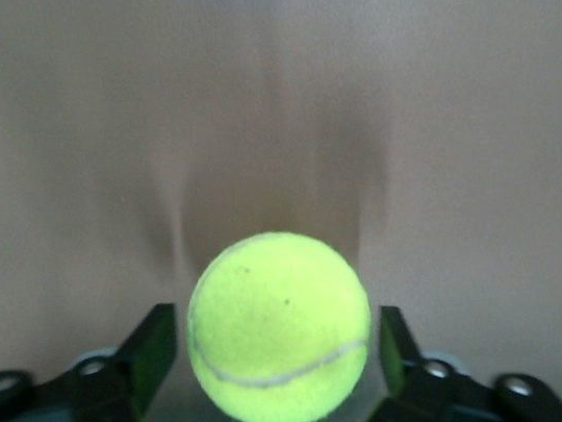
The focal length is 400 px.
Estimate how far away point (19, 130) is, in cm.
15.7
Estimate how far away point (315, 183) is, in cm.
16.9
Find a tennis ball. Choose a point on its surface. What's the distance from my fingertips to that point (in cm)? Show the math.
Where the fingertips would meet: pixel (280, 320), depth ≈ 16.4 cm
Tennis ball: pixel (280, 322), depth ≈ 12.5 cm
Ahead = object depth - fingertip depth = 12.5 - 16.4 = -3.9 cm
Right of the fingertips ≈ 0.2 cm
Down from the fingertips ≈ -1.4 cm
Distance = √(ahead² + right² + down²) = √((-3.9)² + 0.2² + (-1.4)²) = 4.1 cm
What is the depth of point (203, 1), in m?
0.154
